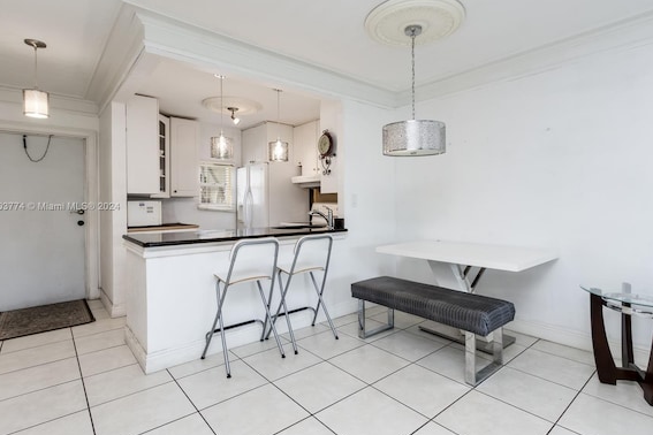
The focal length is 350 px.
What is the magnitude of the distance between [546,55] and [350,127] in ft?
6.15

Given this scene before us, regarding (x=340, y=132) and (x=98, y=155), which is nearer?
(x=340, y=132)

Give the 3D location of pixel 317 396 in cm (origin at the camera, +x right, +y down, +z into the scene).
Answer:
(-5, 109, 216)

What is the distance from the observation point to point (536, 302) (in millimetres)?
3028

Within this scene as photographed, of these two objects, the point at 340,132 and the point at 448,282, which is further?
the point at 340,132

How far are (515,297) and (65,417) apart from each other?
3.43 m

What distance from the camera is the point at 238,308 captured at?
2.99 meters

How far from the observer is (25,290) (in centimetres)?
422

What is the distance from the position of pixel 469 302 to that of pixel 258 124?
4.43m

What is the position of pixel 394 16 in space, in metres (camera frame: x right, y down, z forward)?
(0.46, -1.35, 2.27)

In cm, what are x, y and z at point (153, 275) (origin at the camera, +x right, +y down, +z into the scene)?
(-124, 41, 256)

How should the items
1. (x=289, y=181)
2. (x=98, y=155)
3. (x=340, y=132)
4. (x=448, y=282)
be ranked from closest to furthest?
(x=448, y=282) < (x=340, y=132) < (x=98, y=155) < (x=289, y=181)

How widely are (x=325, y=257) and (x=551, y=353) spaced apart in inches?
81.9

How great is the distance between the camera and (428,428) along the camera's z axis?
5.99 feet

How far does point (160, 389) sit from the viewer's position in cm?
229

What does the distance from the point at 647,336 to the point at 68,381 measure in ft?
13.3

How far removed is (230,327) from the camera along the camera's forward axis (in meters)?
2.92

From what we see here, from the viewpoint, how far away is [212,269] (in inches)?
111

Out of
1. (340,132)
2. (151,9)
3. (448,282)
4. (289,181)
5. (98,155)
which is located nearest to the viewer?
(151,9)

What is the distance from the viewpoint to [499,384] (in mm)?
2246

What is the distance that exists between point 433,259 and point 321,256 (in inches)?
47.2

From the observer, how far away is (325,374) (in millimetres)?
2432

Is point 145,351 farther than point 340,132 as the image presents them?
No
